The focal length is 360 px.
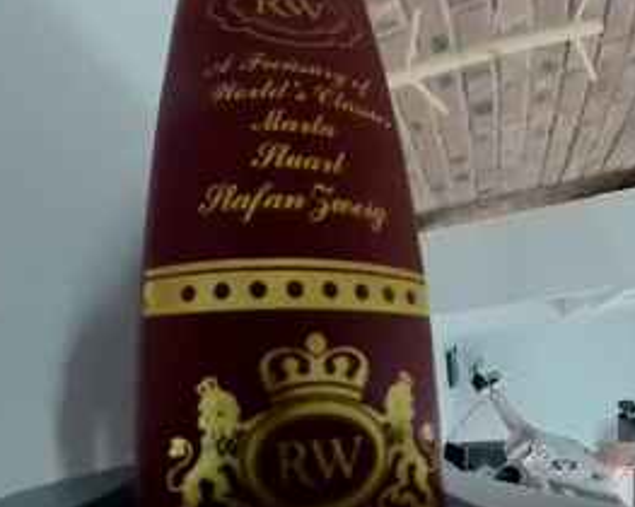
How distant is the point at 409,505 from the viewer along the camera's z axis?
0.066 m

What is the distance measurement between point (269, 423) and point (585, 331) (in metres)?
2.225

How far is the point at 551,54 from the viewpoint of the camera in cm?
51.3

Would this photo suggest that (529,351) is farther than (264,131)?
Yes

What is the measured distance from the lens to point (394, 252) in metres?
0.082

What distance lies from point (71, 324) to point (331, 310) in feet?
0.355

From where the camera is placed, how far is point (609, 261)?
0.800 metres

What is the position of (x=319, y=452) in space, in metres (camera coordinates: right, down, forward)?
(0.001, 0.037, 0.062)

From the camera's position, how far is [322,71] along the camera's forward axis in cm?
8.7

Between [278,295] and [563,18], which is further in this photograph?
[563,18]

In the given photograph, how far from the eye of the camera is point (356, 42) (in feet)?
0.326

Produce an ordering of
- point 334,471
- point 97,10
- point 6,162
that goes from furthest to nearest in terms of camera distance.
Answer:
point 97,10
point 6,162
point 334,471

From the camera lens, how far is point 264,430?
6.1 cm

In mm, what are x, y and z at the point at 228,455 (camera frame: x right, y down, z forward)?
(-16, 37, 59)

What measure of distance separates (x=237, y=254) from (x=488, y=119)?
2.443 ft

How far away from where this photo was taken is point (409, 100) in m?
0.616

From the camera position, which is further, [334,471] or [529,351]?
[529,351]

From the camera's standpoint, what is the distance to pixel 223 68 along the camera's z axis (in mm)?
82

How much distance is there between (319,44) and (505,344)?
2.123 meters

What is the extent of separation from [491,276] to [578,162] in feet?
1.190

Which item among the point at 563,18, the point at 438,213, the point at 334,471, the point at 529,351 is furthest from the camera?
the point at 529,351

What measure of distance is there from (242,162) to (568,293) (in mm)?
986

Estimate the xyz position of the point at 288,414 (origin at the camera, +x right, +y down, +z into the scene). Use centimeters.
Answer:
(-0.5, 2.9, 6.2)
